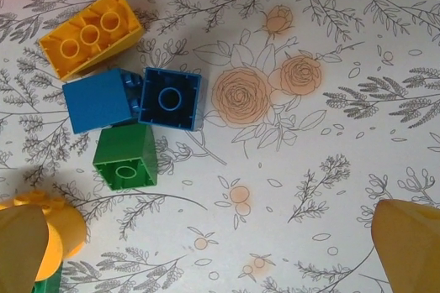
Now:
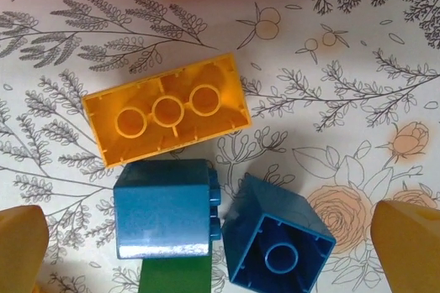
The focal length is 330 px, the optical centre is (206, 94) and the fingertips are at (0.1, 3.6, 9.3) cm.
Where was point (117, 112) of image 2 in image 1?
[61, 44]
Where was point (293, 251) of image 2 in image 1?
[177, 92]
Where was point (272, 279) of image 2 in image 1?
[166, 116]
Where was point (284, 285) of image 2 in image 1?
[176, 118]
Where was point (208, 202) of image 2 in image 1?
[122, 81]
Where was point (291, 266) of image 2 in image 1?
[177, 104]
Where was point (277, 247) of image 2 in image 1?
[164, 91]
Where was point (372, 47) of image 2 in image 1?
out of view
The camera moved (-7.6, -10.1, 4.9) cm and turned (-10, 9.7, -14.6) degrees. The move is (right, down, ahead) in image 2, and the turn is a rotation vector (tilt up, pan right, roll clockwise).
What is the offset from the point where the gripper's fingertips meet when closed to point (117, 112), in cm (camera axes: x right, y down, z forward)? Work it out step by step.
In image 1: (61, 44)
Lens distortion: small
Without the rotation = (61, 44) rotated by (10, -9.7, 14.6) degrees = (7, -74)
Parallax in y = -74 − 112 = -186 px
Pixels from centre = -74 − 94 = -168 px
Depth = (focal length × move down − pixels from centre × move ahead) ÷ parallax = (330 × (-10.1) − (-168) × 4.9) ÷ (-186) = (-3333 − (-823.2)) ÷ (-186) = -2509.8 ÷ (-186) = 13.5 cm
Right of the camera = (x − centre x) × depth ÷ focal length = (117 − 206) × 13.5 ÷ 330 = -3.6 cm
Down from the camera = (y − centre y) × depth ÷ focal length = (112 − 94) × 13.5 ÷ 330 = 0.7 cm
From the fingertips = (right, down, depth) − fingertips = (-3.6, 0.7, 13.5) − (0.1, 3.6, 9.3) = (-3.7, -2.9, 4.2) cm
If I closed now, would that point be between the fingertips? no
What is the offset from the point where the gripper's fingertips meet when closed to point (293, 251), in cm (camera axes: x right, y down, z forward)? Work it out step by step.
In image 1: (177, 92)
Lens distortion: small
Without the rotation = (177, 92) rotated by (10, -9.7, 14.6) degrees = (128, 18)
Parallax in y = 18 − 251 = -233 px
Pixels from centre = 18 − 94 = -76 px
Depth = (focal length × move down − pixels from centre × move ahead) ÷ parallax = (330 × (-10.1) − (-76) × 4.9) ÷ (-233) = (-3333 − (-372.4)) ÷ (-233) = -2960.6 ÷ (-233) = 12.7 cm
Right of the camera = (x − centre x) × depth ÷ focal length = (293 − 206) × 12.7 ÷ 330 = 3.3 cm
Down from the camera = (y − centre y) × depth ÷ focal length = (251 − 94) × 12.7 ÷ 330 = 6.0 cm
From the fingertips = (right, down, depth) − fingertips = (3.3, 6.0, 12.7) − (0.1, 3.6, 9.3) = (3.2, 2.4, 3.4) cm
If I closed now, would that point be between the fingertips? no
